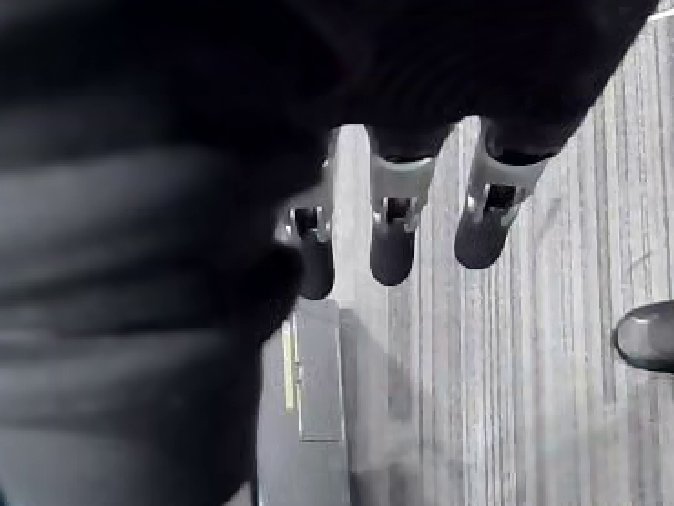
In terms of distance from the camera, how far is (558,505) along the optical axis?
52.8 cm

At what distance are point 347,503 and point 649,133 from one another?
51.3 centimetres

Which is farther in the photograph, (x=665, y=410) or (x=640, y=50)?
(x=640, y=50)

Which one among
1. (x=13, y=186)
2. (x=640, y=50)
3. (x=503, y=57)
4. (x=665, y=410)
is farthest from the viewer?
(x=640, y=50)

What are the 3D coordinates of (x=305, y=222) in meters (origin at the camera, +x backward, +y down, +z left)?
(-0.143, -0.007, 0.008)

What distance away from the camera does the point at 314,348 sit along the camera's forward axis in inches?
23.93

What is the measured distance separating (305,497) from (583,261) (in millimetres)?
379

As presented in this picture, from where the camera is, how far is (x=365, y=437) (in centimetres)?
64.0

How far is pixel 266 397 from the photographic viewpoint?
1.667 feet

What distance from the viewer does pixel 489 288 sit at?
2.014 ft

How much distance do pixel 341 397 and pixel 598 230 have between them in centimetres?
33.9

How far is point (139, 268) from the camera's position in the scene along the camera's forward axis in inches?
1.94

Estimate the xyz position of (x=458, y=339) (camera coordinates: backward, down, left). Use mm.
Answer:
(-616, 99, -139)

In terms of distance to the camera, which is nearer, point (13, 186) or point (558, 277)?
point (13, 186)

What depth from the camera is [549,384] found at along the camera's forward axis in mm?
560

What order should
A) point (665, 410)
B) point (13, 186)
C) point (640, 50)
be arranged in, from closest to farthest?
1. point (13, 186)
2. point (665, 410)
3. point (640, 50)

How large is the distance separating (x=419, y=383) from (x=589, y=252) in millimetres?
231

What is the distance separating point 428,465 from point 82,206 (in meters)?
0.61

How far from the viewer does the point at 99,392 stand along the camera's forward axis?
50 millimetres

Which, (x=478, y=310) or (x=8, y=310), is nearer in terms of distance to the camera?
(x=8, y=310)

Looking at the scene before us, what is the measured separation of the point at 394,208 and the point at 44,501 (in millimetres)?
127

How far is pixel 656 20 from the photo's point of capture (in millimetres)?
606

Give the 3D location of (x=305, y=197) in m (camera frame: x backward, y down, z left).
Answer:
(-0.138, -0.013, 0.008)
